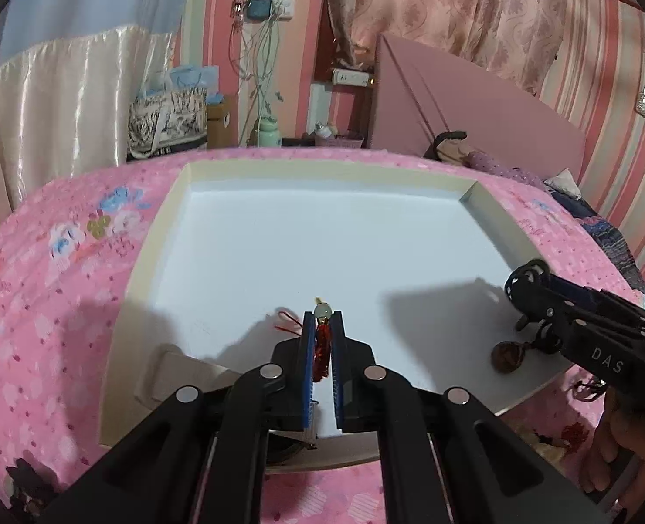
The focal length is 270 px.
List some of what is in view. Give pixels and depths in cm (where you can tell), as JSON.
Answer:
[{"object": "red cord bracelet", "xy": [322, 347]}, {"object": "headboard", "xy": [475, 99], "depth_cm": 91.8}, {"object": "brown pendant", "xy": [507, 356], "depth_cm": 14.0}, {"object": "wide white tray", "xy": [148, 256], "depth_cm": 14.3}]

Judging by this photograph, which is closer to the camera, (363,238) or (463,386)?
(463,386)

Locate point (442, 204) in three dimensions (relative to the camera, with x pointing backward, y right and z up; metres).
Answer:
(-0.280, 0.136, 0.065)

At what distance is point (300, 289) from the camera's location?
0.17 m

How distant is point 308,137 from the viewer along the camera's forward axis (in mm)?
1027

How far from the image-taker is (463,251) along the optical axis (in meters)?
0.23

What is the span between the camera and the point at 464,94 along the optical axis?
0.90 m

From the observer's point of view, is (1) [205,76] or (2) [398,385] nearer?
(2) [398,385]

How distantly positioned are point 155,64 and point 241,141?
1.652ft

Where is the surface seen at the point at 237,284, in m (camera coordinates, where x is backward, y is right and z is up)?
(-0.170, -0.056, -0.015)

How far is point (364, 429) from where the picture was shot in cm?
6.4

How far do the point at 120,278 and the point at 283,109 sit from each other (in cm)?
98.9

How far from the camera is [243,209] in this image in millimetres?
226

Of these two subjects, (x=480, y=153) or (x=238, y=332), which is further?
(x=480, y=153)

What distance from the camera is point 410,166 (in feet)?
1.05

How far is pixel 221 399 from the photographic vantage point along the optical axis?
0.230 ft

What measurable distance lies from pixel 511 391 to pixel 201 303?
0.696 ft

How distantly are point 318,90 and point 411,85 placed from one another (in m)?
0.37
